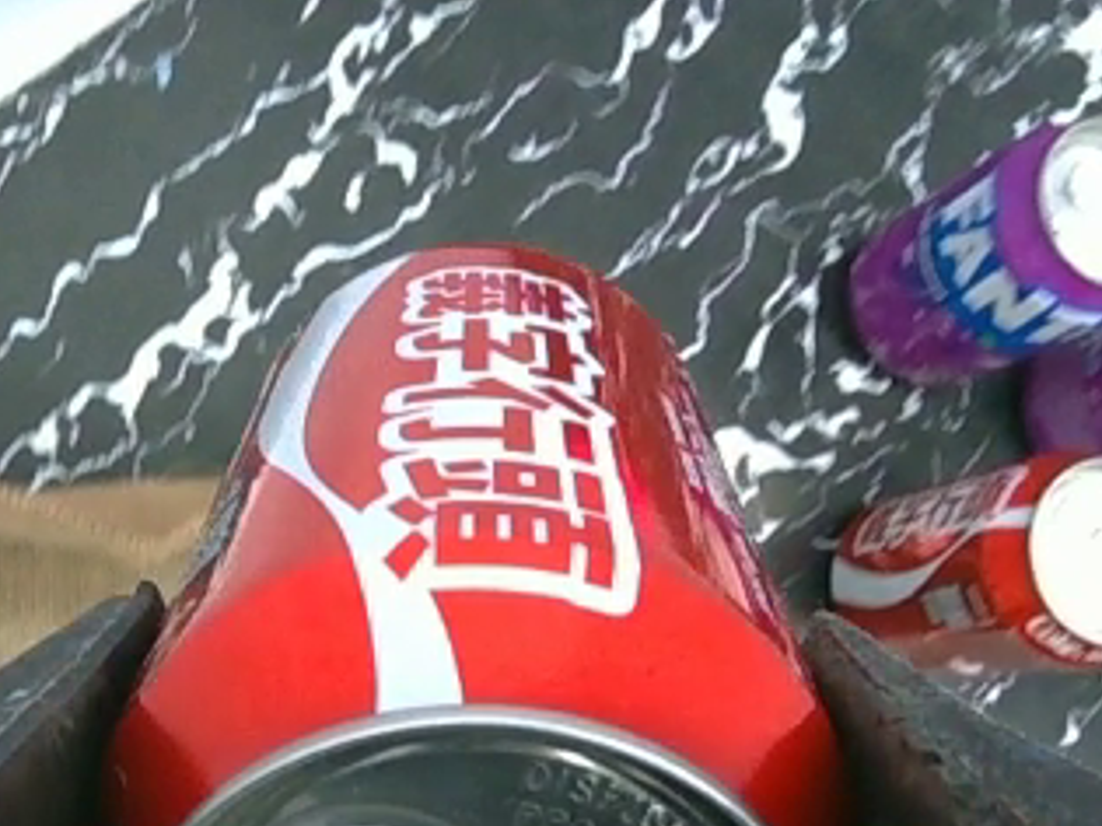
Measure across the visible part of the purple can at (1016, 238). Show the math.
Physical size ≈ 5.9 cm
Edges: (985, 163), (1058, 338)
Apparent size = √((1058 - 985)² + (338 - 163)²) = 190 px
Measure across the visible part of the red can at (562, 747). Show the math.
Physical size ≈ 6.2 cm
Edges: (113, 765), (829, 737)
Apparent size = √((829 - 113)² + (765 - 737)²) = 717 px
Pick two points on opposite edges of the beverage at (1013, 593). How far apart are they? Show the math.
Physical size ≈ 6.2 cm
Edges: (1007, 469), (1017, 671)
Apparent size = √((1017 - 1007)² + (671 - 469)²) = 202 px
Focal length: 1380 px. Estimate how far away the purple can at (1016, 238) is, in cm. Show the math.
Depth = focal length · physical size / apparent size = 1380 · 5.9 / 190 = 42.9 cm
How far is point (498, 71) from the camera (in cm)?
48.9
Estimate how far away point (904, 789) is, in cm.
10.9
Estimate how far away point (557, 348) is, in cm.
15.2
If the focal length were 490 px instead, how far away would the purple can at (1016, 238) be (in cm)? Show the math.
Depth = focal length · physical size / apparent size = 490 · 5.9 / 190 = 15.2 cm
